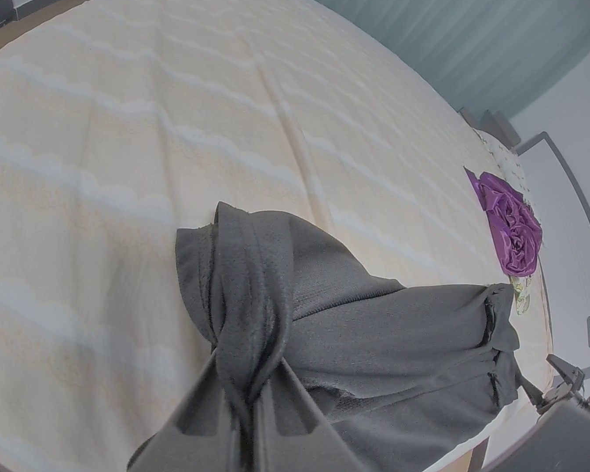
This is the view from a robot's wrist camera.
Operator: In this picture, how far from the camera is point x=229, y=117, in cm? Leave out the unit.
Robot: 17.1
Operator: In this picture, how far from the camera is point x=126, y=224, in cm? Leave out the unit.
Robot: 10.1
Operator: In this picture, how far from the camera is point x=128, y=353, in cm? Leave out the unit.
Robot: 8.2
